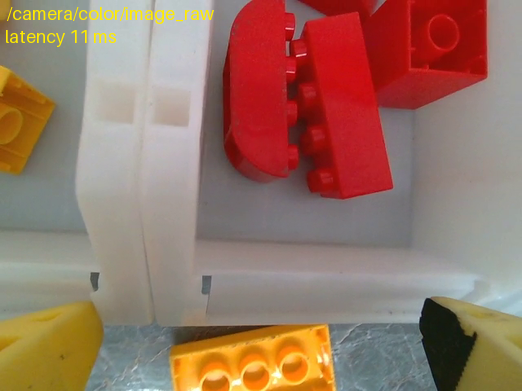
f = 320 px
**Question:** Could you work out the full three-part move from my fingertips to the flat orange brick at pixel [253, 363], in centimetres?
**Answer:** Left 0.3cm / down 3.8cm / forward 1.3cm.

